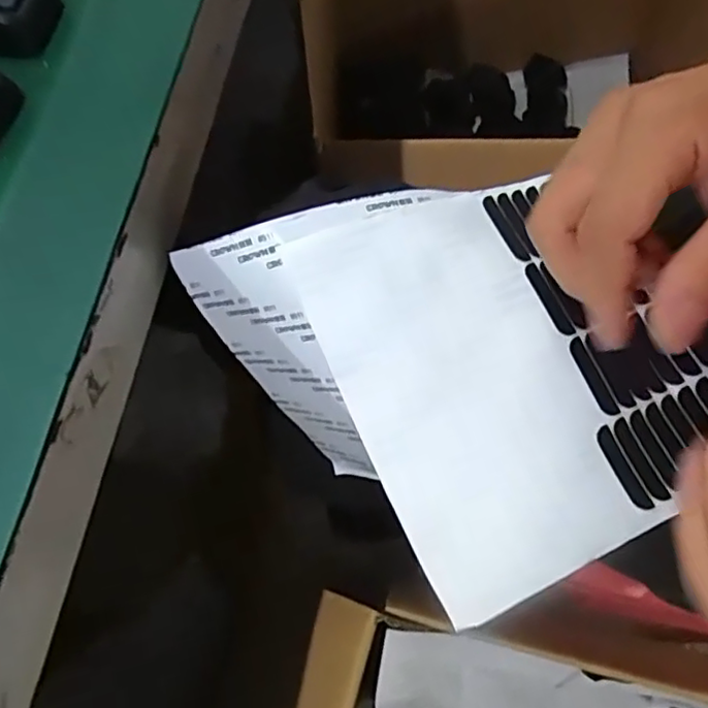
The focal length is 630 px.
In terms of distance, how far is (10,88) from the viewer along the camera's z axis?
0.299m

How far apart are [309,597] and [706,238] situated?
2.249 ft

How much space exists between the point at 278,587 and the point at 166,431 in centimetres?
28.6

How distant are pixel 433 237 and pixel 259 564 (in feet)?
1.983

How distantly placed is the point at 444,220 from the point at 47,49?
8.14 inches

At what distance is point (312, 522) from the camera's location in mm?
791

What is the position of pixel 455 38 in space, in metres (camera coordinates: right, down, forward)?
(0.176, -0.539, 1.044)

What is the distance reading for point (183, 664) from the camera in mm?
735

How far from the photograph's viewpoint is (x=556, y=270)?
235 millimetres

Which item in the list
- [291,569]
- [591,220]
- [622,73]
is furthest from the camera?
[622,73]

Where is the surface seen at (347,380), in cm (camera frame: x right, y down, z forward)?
(-0.2, 1.0, 25.5)

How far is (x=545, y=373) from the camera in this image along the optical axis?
0.266 meters

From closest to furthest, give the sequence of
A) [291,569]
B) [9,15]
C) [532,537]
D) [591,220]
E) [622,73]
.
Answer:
[591,220]
[532,537]
[9,15]
[291,569]
[622,73]

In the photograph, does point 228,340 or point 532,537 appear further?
point 228,340

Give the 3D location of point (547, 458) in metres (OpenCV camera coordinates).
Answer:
(0.080, 0.042, 0.256)

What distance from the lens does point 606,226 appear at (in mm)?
204

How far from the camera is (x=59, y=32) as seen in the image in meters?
0.307

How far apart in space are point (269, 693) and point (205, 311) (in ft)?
1.919

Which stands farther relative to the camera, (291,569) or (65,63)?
(291,569)

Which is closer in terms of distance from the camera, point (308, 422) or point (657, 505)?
point (657, 505)

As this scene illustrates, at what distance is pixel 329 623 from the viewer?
0.502m

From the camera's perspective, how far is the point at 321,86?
970 mm

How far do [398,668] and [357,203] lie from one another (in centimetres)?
39.6
